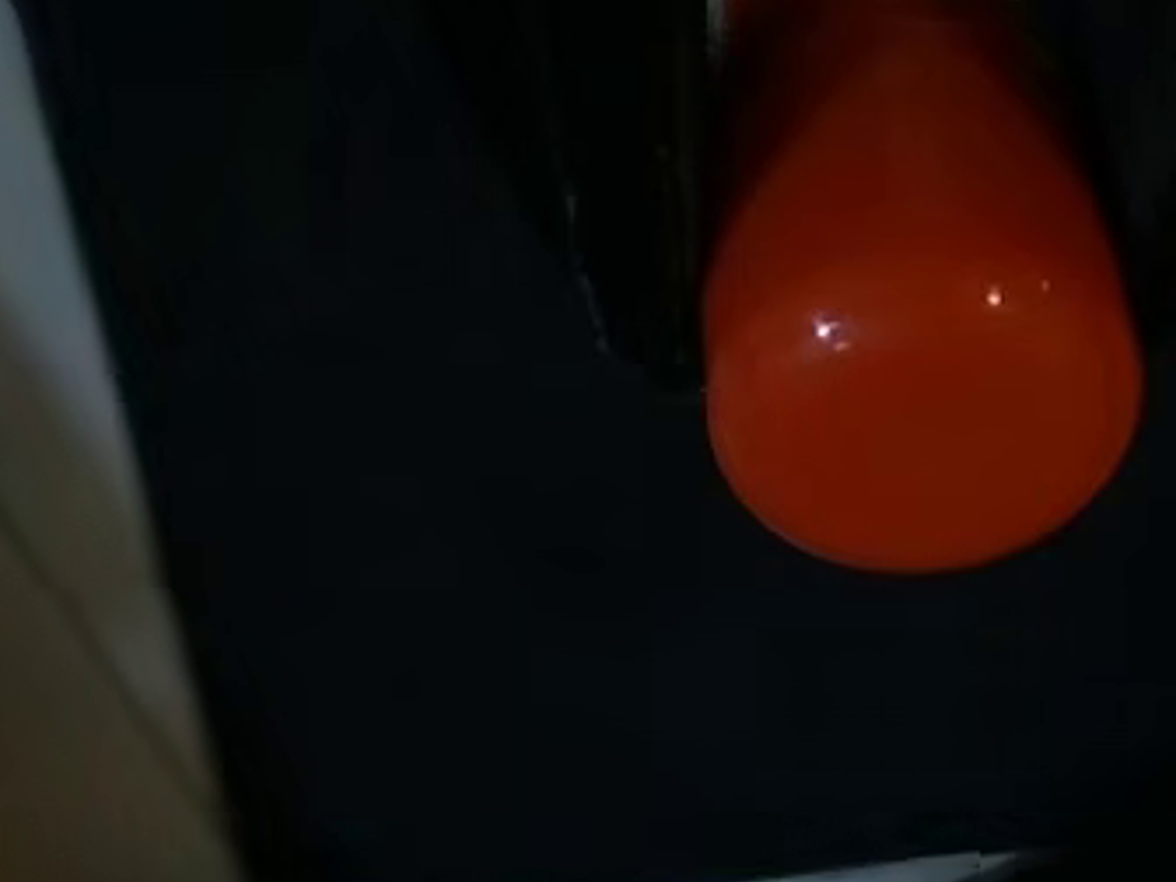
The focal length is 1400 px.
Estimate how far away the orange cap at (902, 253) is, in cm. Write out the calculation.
Actual size ≈ 2.1 cm
Edge pixels: (719, 253), (1111, 253)
Apparent size = 1111 - 719 = 392 px
Depth = focal length × actual size / apparent size = 1400 × 2.1 / 392 = 7.5 cm
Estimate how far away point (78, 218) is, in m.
0.735
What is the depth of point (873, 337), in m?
0.072
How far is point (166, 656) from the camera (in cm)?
79.7
